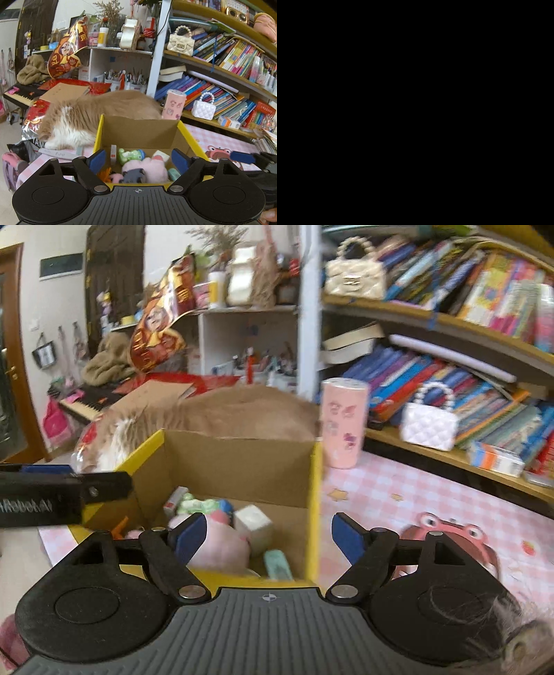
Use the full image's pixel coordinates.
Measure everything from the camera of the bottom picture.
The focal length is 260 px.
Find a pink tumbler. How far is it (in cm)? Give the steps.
Position in the image: (342, 422)
Opposite edges: (320, 422), (366, 424)
Span in the image = sqrt((366 - 320)^2 + (424 - 422)^2) = 46 px
Real span ≈ 8.4 cm
Distance from the camera = focal length * real span / span in the image = 260 * 8.4 / 46 = 47.5 cm
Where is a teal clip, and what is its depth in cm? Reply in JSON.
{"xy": [277, 565], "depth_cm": 27.2}
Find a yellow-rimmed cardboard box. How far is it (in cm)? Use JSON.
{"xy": [239, 468], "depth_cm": 36.3}
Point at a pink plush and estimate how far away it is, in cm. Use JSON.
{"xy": [218, 543], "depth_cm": 23.6}
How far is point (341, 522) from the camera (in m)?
0.114
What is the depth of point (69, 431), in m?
1.835
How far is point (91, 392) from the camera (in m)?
0.880
